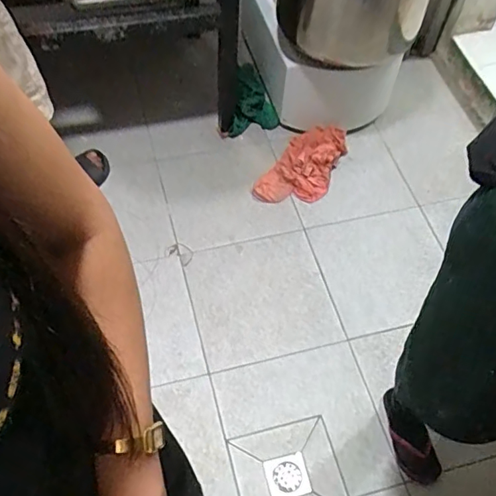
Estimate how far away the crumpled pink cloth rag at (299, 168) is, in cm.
173.2
